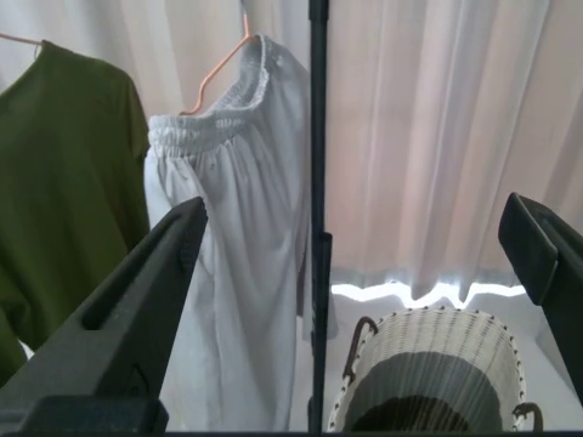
Query: Which lies at a shorter distance from the camera: the spot at pixel (22, 266) or the spot at pixel (400, 94)?
Result: the spot at pixel (22, 266)
Query: Which lies at a shorter distance from the camera: the spot at pixel (56, 289) or the spot at pixel (4, 52)?
Result: the spot at pixel (56, 289)
Query: Which lies at a shorter distance from the camera: the spot at pixel (519, 132) or the spot at pixel (422, 268)?
Result: the spot at pixel (519, 132)
Query: The spot at pixel (136, 18) — depth?
Result: about 108.4 cm
Query: Compute the norm of the vector from the spot at pixel (56, 289) to the spot at pixel (519, 132).
Result: about 133.9 cm
